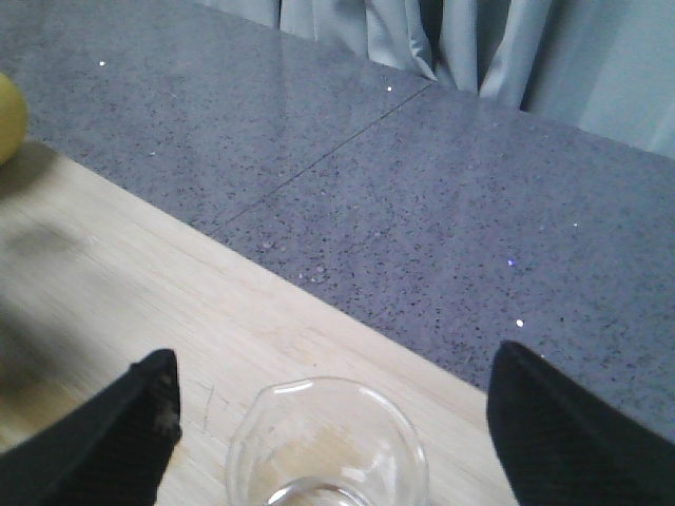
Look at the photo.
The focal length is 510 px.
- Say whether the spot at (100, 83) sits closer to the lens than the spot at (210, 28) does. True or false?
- true
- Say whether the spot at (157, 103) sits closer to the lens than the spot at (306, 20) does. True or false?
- true
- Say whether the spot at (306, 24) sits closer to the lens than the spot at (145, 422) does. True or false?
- false
